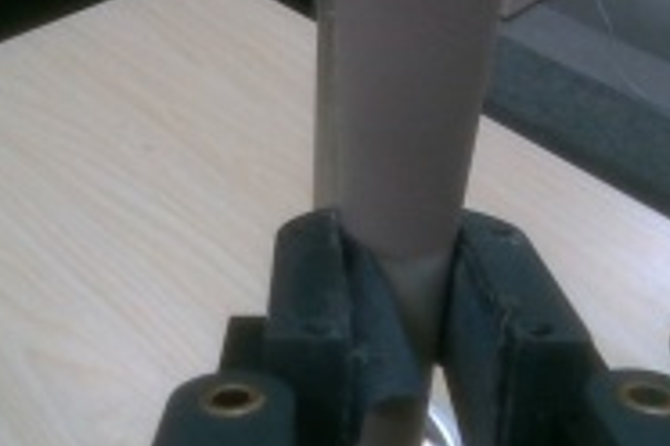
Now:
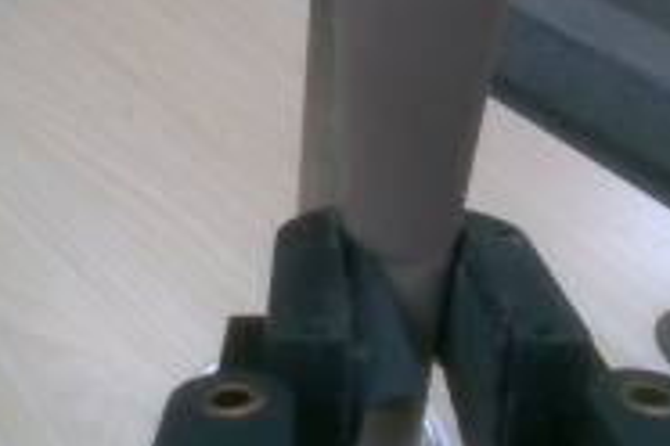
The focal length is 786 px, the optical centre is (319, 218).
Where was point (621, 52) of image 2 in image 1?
[631, 86]
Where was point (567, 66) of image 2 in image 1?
[578, 102]
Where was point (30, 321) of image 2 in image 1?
[58, 347]
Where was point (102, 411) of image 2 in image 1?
[129, 432]
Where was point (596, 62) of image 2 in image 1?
[606, 98]
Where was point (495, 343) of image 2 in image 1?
on the gripper
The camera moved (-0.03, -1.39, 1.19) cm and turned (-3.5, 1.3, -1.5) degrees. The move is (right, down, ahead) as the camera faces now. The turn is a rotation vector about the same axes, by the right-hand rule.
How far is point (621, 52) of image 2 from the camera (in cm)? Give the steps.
In image 1: (631, 86)
Lens distortion: small
Without the rotation = (631, 86) rotated by (3.5, -1.3, 1.5) degrees = (618, 46)
Shift in y = 46 - 52 = -6 px, too small to triangulate
Depth by eye: about 171.8 cm
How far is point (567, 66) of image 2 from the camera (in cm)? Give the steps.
In image 1: (578, 102)
Lens distortion: small
Without the rotation = (578, 102) rotated by (3.5, -1.3, 1.5) degrees = (565, 60)
Shift in y = 60 - 66 = -6 px, too small to triangulate
Depth by eye: about 166.7 cm
